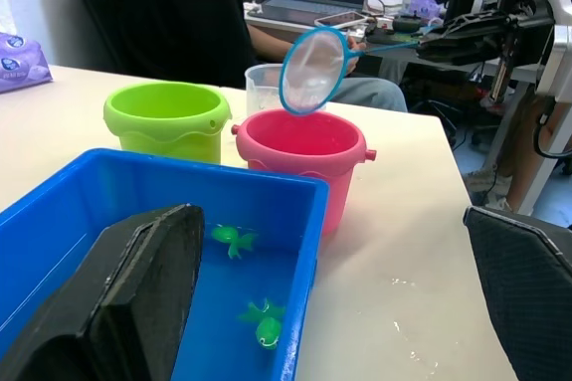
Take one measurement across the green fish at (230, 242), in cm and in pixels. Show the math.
True size ≈ 3.4 cm
Edges: (212, 237), (252, 248)
Size in the image = √((252 − 212)² + (248 − 237)²) = 41 px
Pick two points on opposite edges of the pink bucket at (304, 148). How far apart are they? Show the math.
True size ≈ 10.8 cm
Edges: (261, 111), (349, 187)
Size in the image = √((349 − 261)² + (187 − 111)²) = 116 px
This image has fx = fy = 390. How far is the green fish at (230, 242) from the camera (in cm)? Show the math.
Distance = focal length × true size ÷ size in the image = 390 × 3.4 ÷ 41 = 32.3 cm
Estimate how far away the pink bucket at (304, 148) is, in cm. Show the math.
Distance = focal length × true size ÷ size in the image = 390 × 10.8 ÷ 116 = 36.3 cm
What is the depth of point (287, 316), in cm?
19.1
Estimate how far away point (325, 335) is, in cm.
26.8
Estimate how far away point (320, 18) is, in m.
1.283
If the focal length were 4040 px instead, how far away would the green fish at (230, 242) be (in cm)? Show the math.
Distance = focal length × true size ÷ size in the image = 4040 × 3.4 ÷ 41 = 335.0 cm
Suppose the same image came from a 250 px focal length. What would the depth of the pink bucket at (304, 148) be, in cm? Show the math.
Distance = focal length × true size ÷ size in the image = 250 × 10.8 ÷ 116 = 23.3 cm
